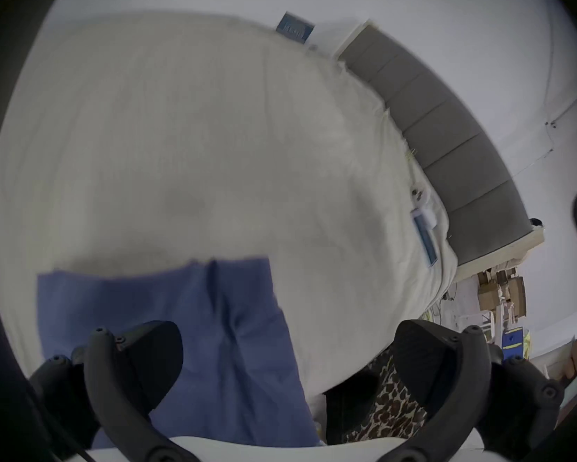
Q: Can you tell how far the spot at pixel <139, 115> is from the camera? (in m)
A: Approx. 0.179 metres
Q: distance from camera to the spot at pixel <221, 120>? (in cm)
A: Approx. 24.4 centimetres
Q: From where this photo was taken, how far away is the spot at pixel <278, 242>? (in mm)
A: Approx. 231 millimetres
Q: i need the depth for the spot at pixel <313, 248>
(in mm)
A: Approx. 254 millimetres
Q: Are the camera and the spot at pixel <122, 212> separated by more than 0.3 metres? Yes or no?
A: No
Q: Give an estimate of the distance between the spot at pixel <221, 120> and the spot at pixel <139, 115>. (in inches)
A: Approx. 4.7 inches
